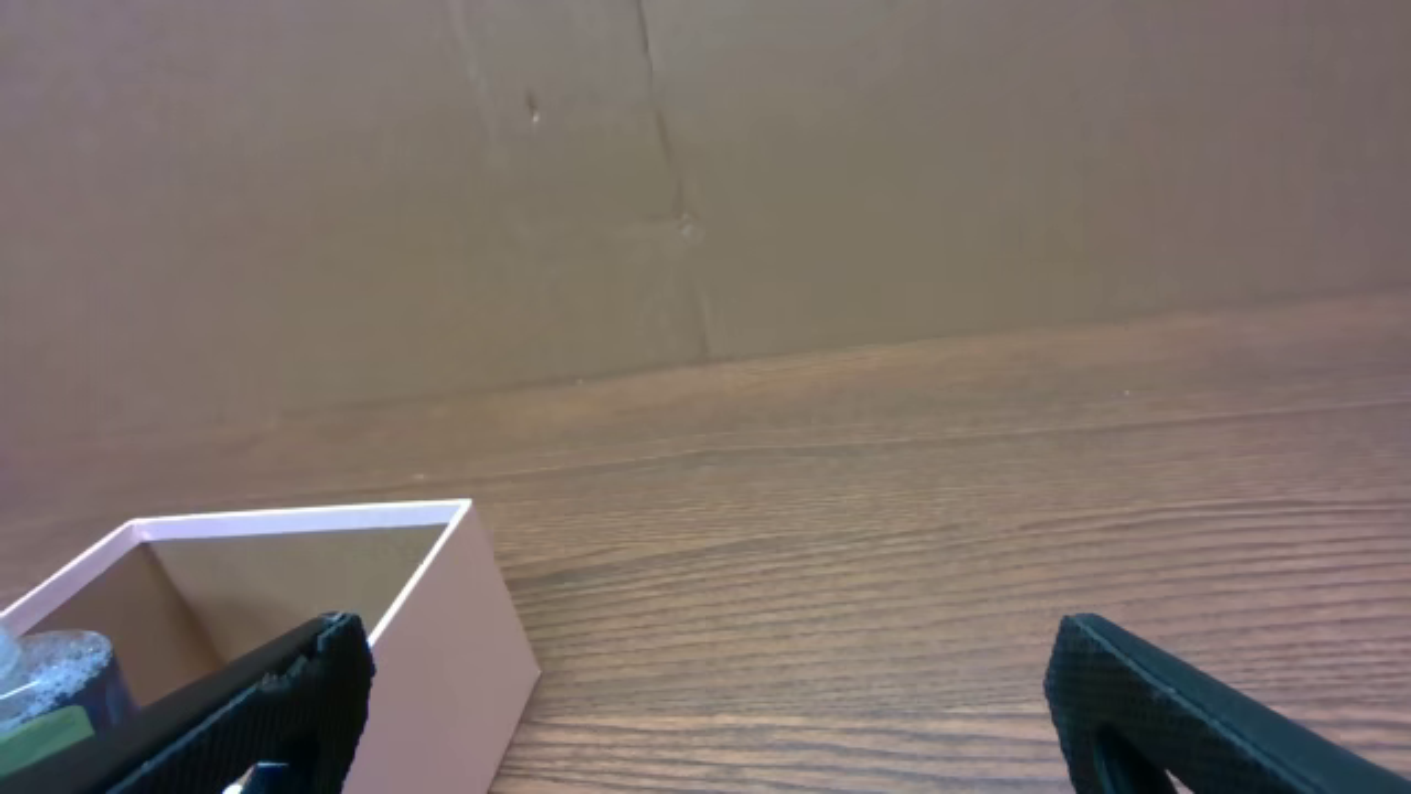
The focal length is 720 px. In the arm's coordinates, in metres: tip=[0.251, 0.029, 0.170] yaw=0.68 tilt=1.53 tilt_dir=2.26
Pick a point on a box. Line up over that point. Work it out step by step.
Box: pixel (192, 585)
Spot straight below the gripper: below the picture
Gap right in the picture: about -0.277 m
Gap up in the picture: about 0.198 m
Picture right, in the arm's axes = (cos(yaw), sin(yaw)) = (cos(0.68), sin(0.68)) = (0.778, 0.629)
Picture up, in the arm's axes = (-sin(yaw), cos(yaw)) = (-0.629, 0.778)
Move = gap right * picture right + gap up * picture up = -0.277 * (0.778, 0.629) + 0.198 * (-0.629, 0.778) = (-0.340, -0.020) m
Target = tip + move = (0.251, 0.029) + (-0.340, -0.020) = (-0.089, 0.009) m
Distance to move = sqrt((-0.340)^2 + (-0.020)^2) = 0.341 m
Lined up to begin with (within 0.02 m)? 0.341 >= 0.02, so no
